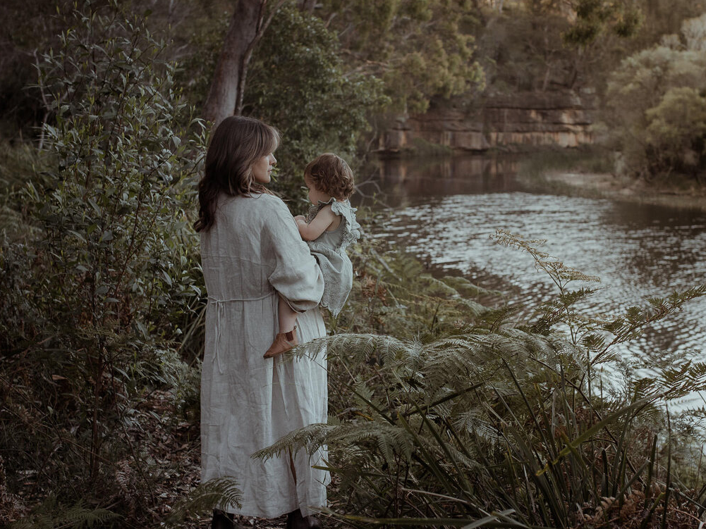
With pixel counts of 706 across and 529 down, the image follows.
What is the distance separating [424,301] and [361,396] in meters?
3.11

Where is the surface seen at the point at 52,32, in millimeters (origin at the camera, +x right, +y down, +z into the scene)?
(-4372, -3408, 11712)

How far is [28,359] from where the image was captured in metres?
3.48

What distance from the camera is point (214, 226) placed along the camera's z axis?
2956 millimetres

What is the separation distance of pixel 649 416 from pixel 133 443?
7.62 ft

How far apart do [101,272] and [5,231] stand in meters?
2.60

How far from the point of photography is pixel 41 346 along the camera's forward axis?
144 inches

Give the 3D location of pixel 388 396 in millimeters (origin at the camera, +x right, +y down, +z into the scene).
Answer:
(116, 420, 2458)

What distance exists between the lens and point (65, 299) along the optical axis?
11.1 feet

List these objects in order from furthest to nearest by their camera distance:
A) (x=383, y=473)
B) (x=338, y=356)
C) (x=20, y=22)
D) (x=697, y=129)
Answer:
(x=697, y=129) > (x=20, y=22) > (x=338, y=356) > (x=383, y=473)

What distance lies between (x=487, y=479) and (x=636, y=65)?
1144 inches

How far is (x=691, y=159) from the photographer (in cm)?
2514

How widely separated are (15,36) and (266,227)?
975 centimetres

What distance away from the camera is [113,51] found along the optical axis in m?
3.53

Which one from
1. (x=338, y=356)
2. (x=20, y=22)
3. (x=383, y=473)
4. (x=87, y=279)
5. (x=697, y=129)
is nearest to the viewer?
(x=383, y=473)

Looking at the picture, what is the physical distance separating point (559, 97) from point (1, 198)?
148 ft

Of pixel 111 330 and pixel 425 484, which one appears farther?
pixel 111 330

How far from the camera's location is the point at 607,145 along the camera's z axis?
3158 centimetres

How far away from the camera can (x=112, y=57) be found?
3.44 meters

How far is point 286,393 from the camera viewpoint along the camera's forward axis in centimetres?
293

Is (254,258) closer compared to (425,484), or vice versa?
(425,484)

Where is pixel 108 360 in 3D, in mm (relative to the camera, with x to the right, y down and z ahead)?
(-1001, 395, 3295)

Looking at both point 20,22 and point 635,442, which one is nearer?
point 635,442
